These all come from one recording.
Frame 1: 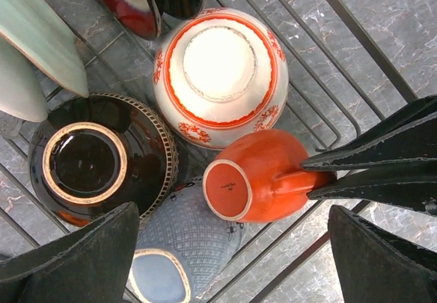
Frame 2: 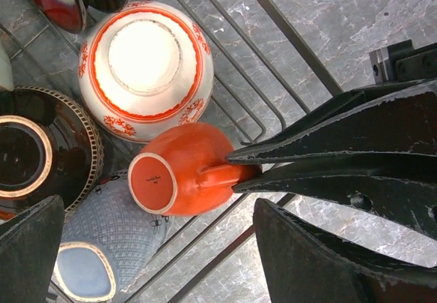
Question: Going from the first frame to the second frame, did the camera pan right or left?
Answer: right

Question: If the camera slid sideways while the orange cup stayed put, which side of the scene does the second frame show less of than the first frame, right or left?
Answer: left

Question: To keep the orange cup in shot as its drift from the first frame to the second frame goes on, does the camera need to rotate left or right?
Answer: left

